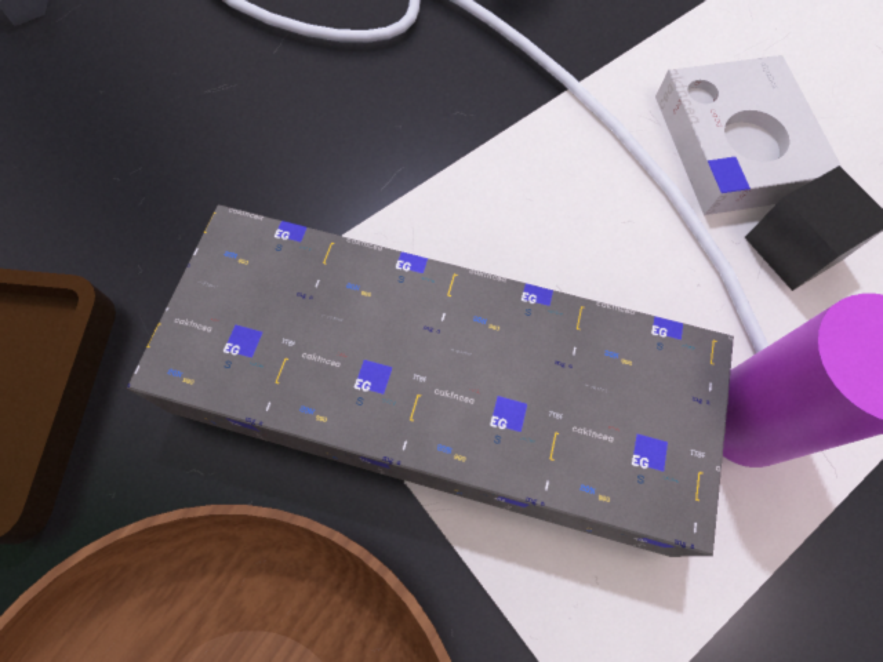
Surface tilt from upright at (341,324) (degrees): 90°
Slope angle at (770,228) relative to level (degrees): 90°
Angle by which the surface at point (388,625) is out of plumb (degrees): 47°
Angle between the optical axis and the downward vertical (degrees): 22°
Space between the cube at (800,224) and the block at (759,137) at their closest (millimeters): 4 mm
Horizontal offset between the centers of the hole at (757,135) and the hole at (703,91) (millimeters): 38 mm
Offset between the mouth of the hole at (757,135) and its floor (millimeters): 9 mm
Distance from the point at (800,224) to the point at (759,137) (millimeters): 73 mm
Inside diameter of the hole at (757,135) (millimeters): 34 mm
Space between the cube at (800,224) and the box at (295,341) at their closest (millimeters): 70 mm
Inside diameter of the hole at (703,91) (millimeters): 17 mm
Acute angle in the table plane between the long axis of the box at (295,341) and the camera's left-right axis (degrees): 15°
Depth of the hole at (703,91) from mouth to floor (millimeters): 6 mm
